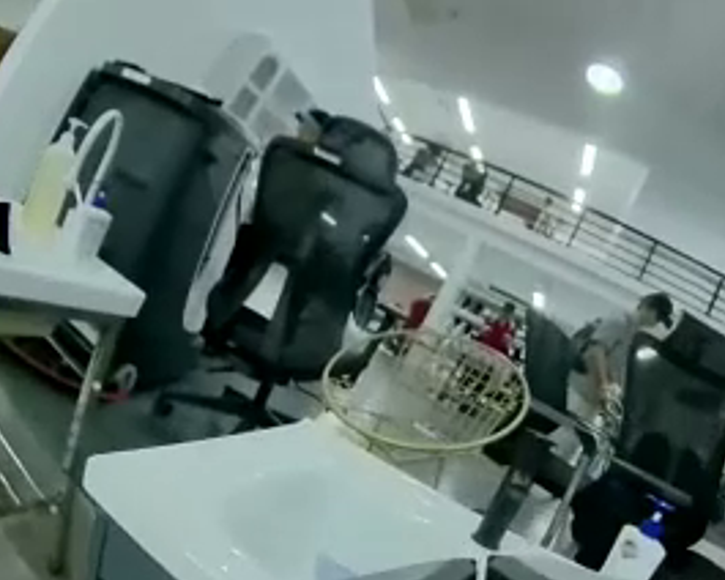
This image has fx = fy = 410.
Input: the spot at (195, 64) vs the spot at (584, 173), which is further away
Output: The spot at (584, 173)
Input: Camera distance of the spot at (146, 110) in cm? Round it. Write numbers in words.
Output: One hundred thirty-seven centimetres
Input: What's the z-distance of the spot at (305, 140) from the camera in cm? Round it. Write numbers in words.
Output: One hundred thirty-two centimetres
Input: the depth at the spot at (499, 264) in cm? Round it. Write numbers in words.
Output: Six hundred twenty-two centimetres
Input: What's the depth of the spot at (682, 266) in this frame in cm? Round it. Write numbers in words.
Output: Five hundred eleven centimetres
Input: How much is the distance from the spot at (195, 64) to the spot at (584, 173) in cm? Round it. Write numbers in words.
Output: Five hundred seventy-four centimetres
